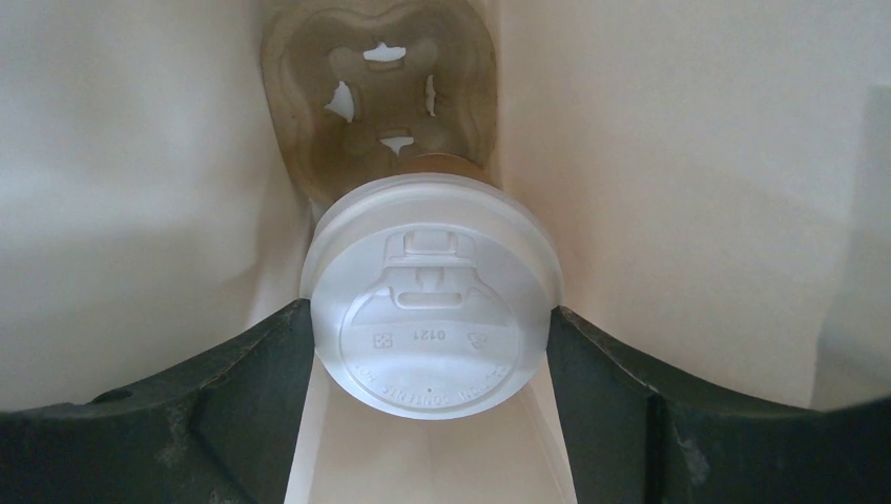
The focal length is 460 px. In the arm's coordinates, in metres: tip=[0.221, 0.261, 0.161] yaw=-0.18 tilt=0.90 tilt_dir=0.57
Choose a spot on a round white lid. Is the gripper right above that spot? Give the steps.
Round white lid: at (431, 284)
Where the gripper would land: (430, 312)
Offset right in the image: about -0.010 m
Offset up in the image: about 0.015 m
Image right, in the arm's axes = (cos(yaw), sin(yaw)) = (cos(-0.18), sin(-0.18)) = (0.984, -0.179)
Image up, in the arm's axes = (-sin(yaw), cos(yaw)) = (0.179, 0.984)
Move = offset right * image right + offset up * image up = -0.010 * (0.984, -0.179) + 0.015 * (0.179, 0.984) = (-0.007, 0.017) m
Target = tip + move = (0.221, 0.261) + (-0.007, 0.017) = (0.214, 0.278) m
Distance to move = sqrt((-0.007)^2 + 0.017^2) = 0.018 m
Lined up (within 0.02 m)? 0.018 < 0.02, so yes
